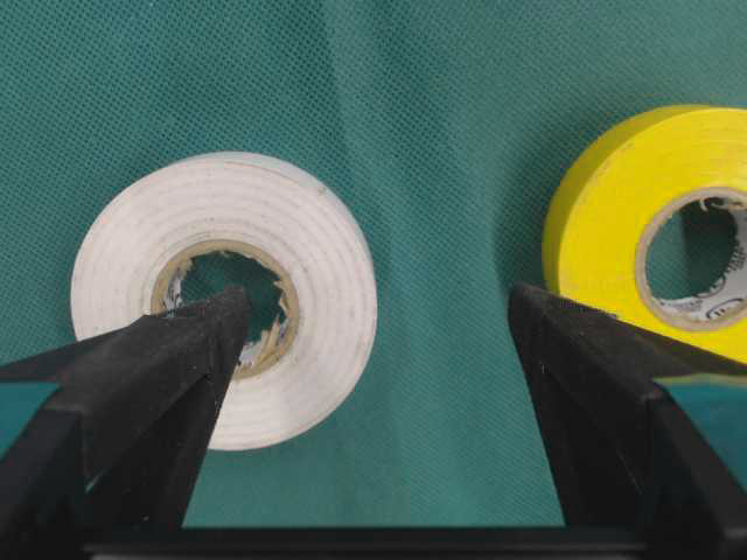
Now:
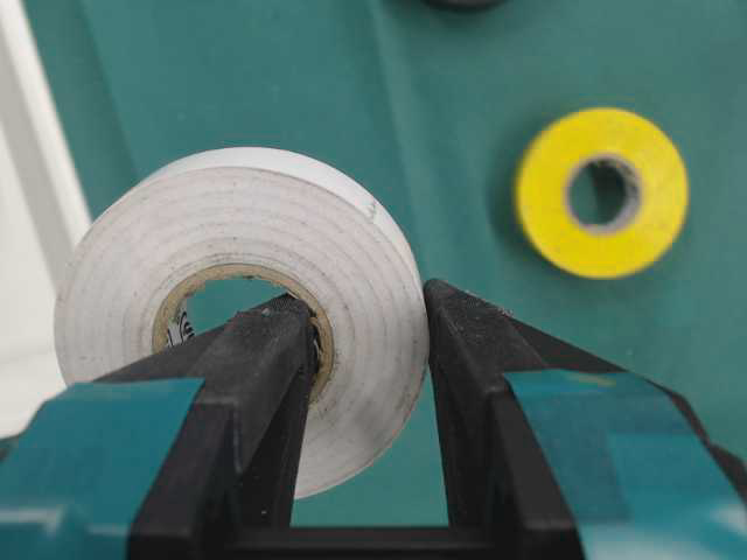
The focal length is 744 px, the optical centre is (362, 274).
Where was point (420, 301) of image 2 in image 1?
moved
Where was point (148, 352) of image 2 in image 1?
moved
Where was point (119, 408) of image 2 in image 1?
on the gripper
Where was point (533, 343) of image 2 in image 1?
on the gripper
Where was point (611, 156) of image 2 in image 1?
[729, 191]
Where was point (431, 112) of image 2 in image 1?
[406, 89]
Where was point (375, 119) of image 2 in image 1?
[304, 98]
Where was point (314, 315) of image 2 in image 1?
moved
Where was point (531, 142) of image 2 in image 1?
[582, 150]
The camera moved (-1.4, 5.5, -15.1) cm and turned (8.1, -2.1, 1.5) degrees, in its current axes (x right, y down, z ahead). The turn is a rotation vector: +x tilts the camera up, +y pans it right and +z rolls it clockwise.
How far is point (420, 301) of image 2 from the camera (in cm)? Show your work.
Same point in image 1: it moved, so can't triangulate
Estimated depth ≈ 14.2 cm
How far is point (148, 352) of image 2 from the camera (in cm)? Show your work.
Same point in image 1: it moved, so can't triangulate
Estimated depth ≈ 14.1 cm
